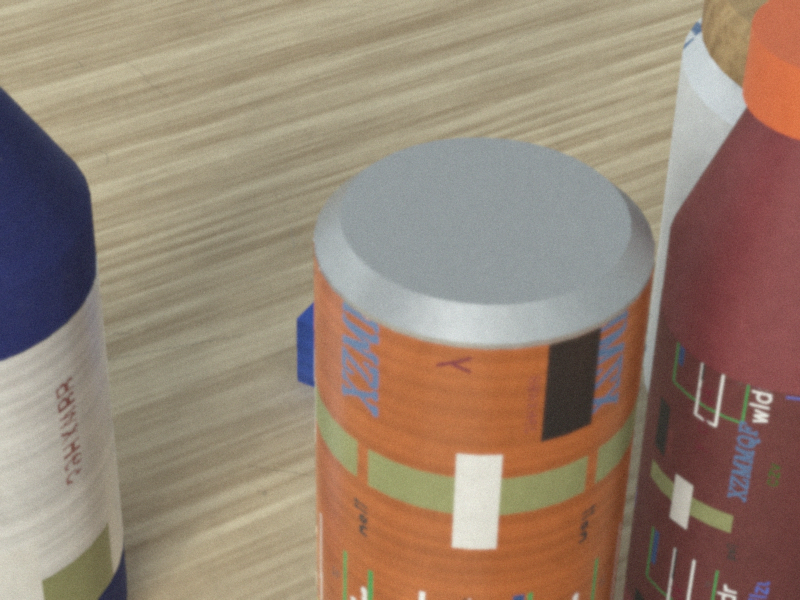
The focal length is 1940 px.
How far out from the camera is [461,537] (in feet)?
0.998

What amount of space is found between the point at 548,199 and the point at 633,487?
0.159m

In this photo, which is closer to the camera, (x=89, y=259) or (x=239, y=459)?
(x=89, y=259)

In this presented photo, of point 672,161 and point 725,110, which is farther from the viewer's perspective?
point 672,161

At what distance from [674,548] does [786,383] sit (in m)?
0.051

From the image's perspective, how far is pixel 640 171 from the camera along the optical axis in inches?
21.71

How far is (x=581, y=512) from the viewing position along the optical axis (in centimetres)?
30.8

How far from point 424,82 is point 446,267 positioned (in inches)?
12.05

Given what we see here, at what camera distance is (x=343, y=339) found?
0.294m

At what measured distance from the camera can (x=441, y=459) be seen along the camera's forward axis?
0.967 feet

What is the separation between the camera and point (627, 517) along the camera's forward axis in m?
0.439

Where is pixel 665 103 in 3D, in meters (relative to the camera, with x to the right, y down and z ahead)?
(0.080, -0.059, 0.581)

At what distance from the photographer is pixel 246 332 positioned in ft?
1.607

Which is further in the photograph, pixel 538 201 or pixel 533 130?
pixel 533 130

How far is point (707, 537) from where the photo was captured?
0.366m

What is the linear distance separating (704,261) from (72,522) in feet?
0.436

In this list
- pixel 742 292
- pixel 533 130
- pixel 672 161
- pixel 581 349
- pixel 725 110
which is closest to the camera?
pixel 581 349

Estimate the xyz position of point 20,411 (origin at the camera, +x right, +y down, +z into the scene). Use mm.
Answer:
(-69, 20, 352)

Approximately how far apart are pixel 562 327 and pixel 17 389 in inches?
4.50

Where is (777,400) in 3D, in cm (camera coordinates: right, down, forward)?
(6.6, 1.8, 34.1)

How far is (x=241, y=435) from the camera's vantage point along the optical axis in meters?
0.459

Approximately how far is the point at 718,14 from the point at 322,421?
0.457 ft

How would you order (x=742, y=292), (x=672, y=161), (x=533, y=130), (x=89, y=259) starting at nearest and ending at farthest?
(x=742, y=292) → (x=89, y=259) → (x=672, y=161) → (x=533, y=130)
